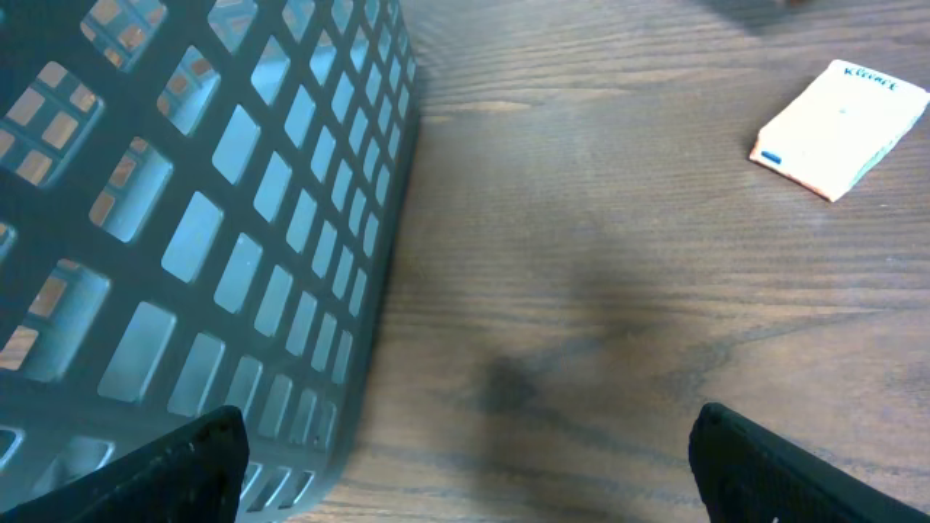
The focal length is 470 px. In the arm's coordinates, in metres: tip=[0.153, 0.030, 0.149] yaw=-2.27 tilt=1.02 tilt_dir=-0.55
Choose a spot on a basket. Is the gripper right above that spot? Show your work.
Basket: pixel (208, 125)
Spot straight below the gripper: (544, 496)
Offset right in the picture ≈ -0.072 m
Offset up in the picture ≈ 0.084 m
Picture right, in the arm's axes = (cos(yaw), sin(yaw)) = (cos(-2.27), sin(-2.27)) = (-0.644, -0.765)
Picture up, in the arm's axes = (-sin(yaw), cos(yaw)) = (0.765, -0.644)
Move = offset right * picture right + offset up * picture up = -0.072 * (-0.644, -0.765) + 0.084 * (0.765, -0.644) = (0.111, 0.001) m
Goal = tip + move = (0.153, 0.030) + (0.111, 0.001) = (0.264, 0.031) m
Length of the move = sqrt(0.111^2 + 0.001^2) = 0.111 m
Lined up (within 0.02 m)? 0.111 >= 0.02, so no
